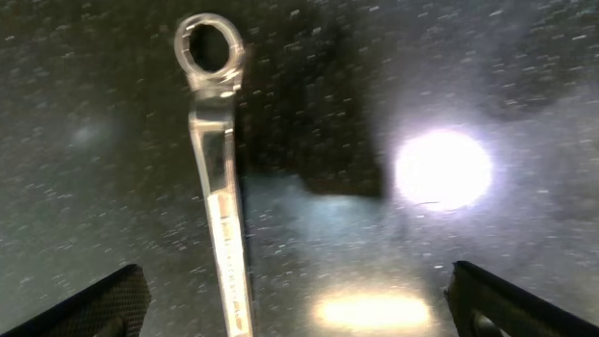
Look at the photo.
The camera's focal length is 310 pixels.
[request] Say how far the spot at pixel [248, 27] is from the bright glare at [441, 168]. Use centimetres.
[reply] 9.1
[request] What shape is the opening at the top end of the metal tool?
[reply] The opening is round.
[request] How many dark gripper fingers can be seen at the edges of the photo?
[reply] There are two gripper fingers.
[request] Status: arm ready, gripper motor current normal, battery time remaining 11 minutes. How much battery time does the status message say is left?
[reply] It says 11 minutes of battery time are left.
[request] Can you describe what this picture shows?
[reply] A shiny metal tool lies on a dark speckled surface that reflects bright lights, with two dark gripper tips showing at the lower edges.
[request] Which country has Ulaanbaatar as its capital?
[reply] Ulaanbaatar is the capital of Mongolia.
[request] camera to the bright glare at [441, 168] distance pls
Use centimetres.
[reply] 12.6
